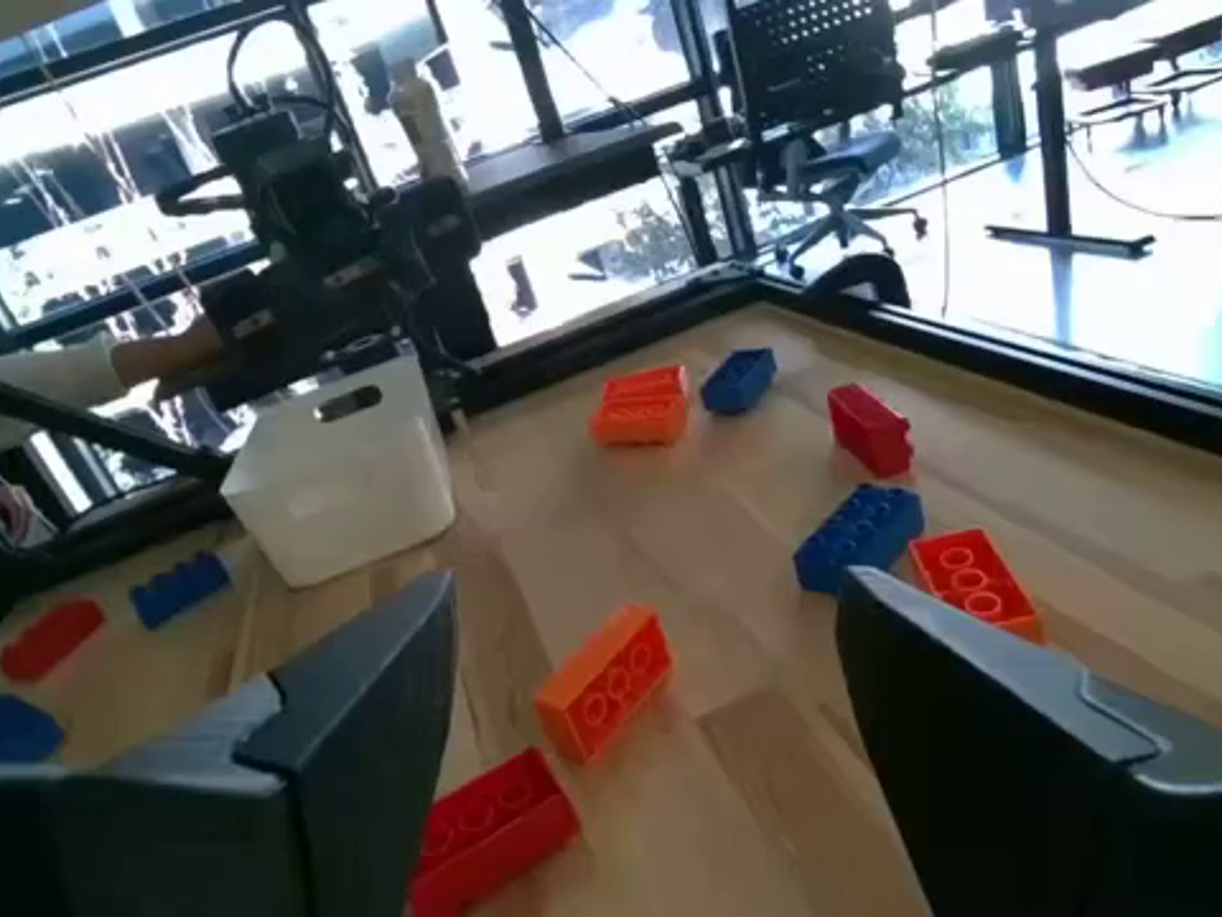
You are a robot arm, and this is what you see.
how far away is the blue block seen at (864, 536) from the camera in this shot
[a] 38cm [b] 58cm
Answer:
[a]
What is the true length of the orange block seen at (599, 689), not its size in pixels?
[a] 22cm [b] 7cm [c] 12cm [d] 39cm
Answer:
[b]
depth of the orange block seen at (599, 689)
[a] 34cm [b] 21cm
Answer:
[a]
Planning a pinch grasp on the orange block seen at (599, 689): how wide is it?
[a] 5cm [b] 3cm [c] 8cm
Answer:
[b]
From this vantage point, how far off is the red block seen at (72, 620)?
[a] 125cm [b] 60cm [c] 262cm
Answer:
[b]
